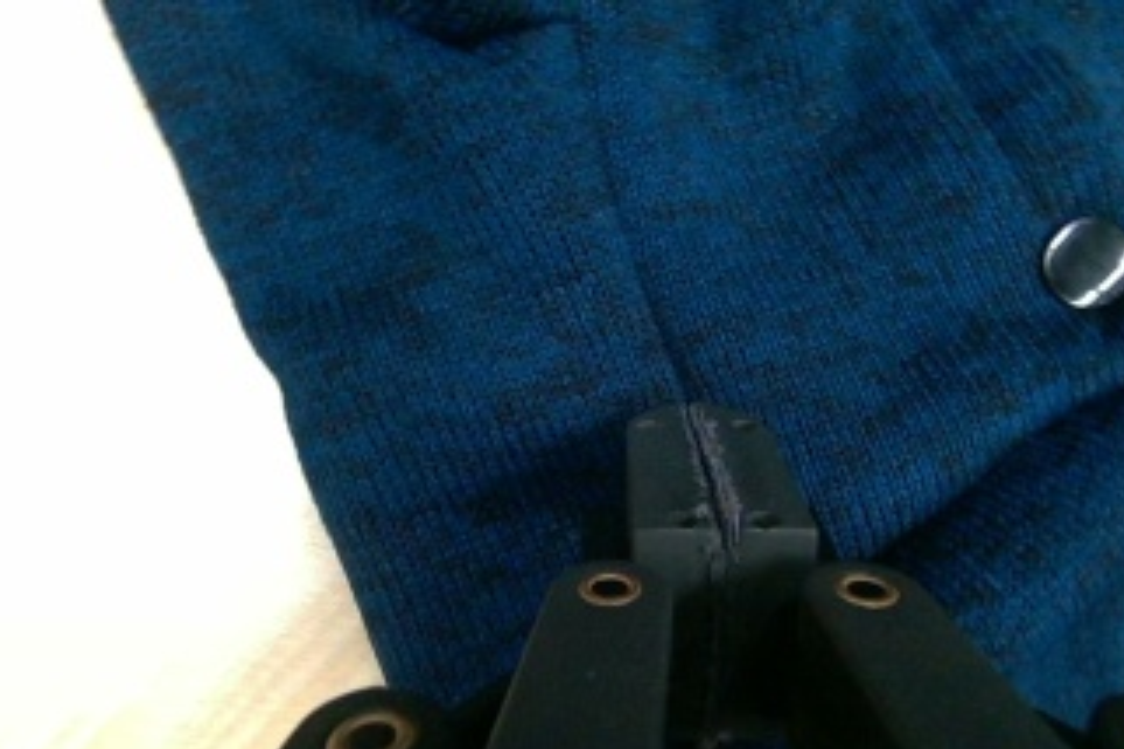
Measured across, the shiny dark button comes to 1.5 cm.
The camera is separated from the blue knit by 12.4 cm.
